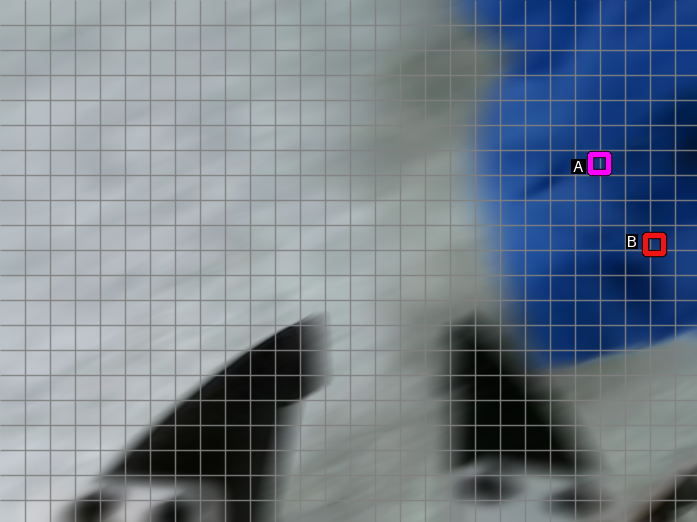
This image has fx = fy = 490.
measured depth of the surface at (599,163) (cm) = 15.4
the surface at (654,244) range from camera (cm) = 16.4
